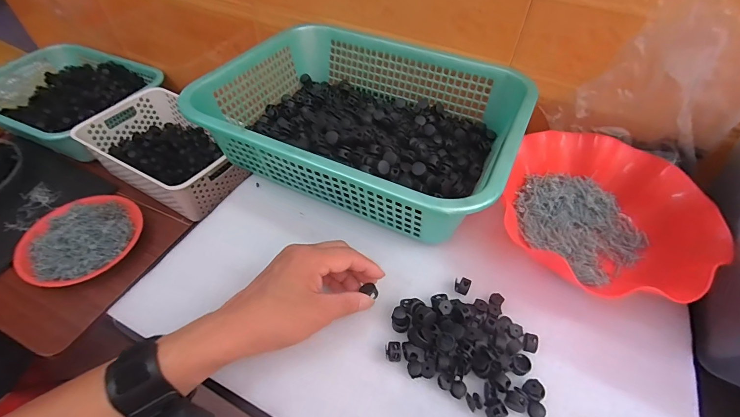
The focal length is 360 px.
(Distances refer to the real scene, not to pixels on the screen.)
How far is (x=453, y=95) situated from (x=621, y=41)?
20.8 centimetres

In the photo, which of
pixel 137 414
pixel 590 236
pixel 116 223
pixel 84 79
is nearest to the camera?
pixel 137 414

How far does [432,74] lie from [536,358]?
1.320 ft

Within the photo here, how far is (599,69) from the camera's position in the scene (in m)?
0.43

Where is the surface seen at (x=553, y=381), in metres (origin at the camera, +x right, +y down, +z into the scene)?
(0.164, 0.154, 0.316)

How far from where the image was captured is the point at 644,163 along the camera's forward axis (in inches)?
16.70

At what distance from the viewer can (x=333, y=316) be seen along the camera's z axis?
1.021ft

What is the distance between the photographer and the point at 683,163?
43.5cm

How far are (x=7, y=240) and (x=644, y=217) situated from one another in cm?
100.9

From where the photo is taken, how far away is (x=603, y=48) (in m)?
0.42

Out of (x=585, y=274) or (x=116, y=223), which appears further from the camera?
(x=116, y=223)

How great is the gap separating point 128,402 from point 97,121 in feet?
2.29

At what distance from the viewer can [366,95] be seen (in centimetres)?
59.0

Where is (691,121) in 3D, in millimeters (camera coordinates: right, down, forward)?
(371, -100, 412)

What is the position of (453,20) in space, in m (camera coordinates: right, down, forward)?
(0.116, -0.261, 0.498)

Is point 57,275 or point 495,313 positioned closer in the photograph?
point 495,313

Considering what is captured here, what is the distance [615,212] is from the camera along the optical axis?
432 mm

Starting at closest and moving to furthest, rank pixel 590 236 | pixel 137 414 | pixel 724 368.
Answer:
pixel 137 414 < pixel 724 368 < pixel 590 236

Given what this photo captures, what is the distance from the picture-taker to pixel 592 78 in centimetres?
44.4

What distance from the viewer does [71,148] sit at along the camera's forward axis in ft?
2.48

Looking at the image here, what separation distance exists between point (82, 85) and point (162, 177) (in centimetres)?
47.7

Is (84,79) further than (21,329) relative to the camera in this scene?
Yes

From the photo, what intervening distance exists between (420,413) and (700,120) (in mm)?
443
